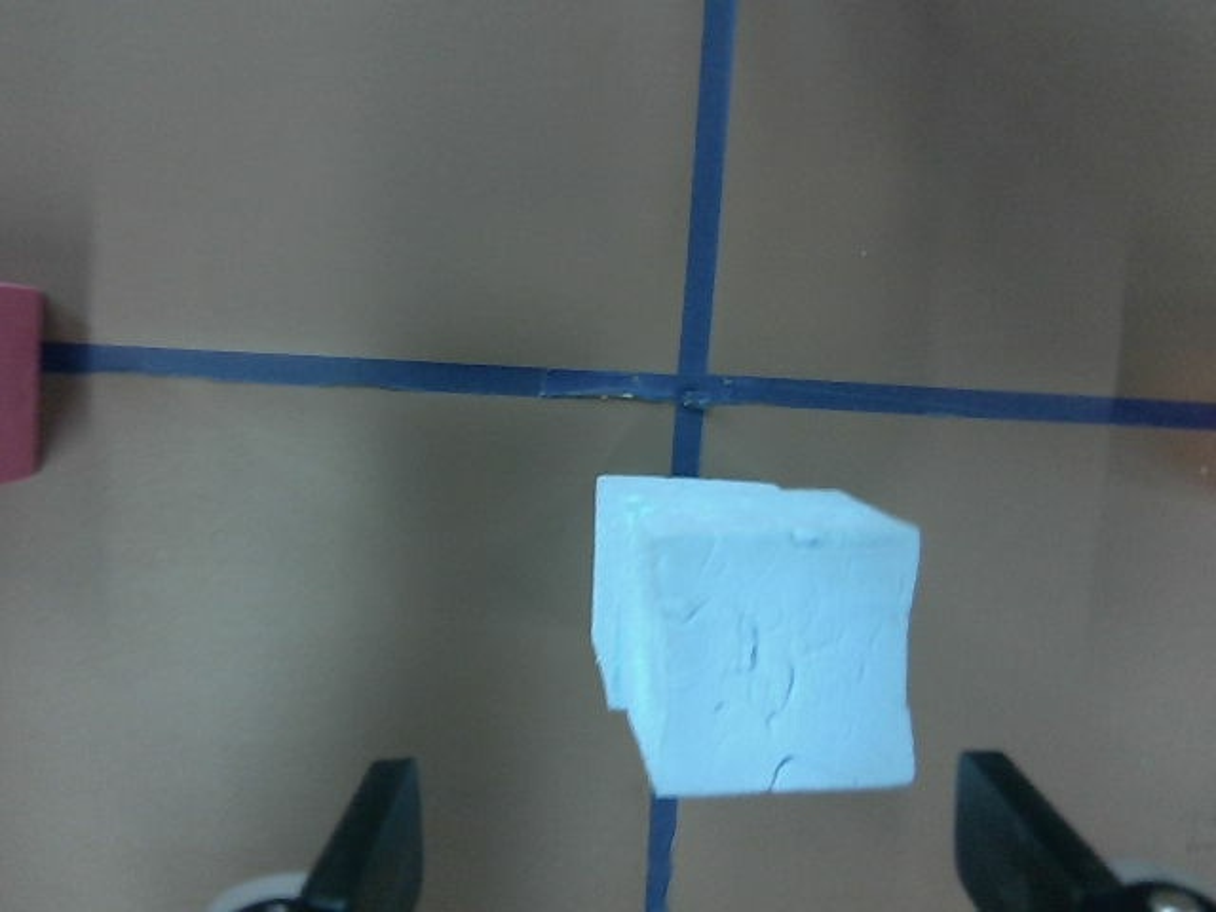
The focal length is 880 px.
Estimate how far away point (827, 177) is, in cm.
32.6
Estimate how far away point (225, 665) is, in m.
0.331
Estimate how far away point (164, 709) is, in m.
0.332
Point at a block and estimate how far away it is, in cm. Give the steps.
Pixel: (19, 303)
Opposite edges: (20, 287), (20, 477)
Span in the image = 477 - 287 = 190 px
Real span: about 6.6 cm
Distance = focal length * real span / span in the image = 880 * 6.6 / 190 = 30.6 cm
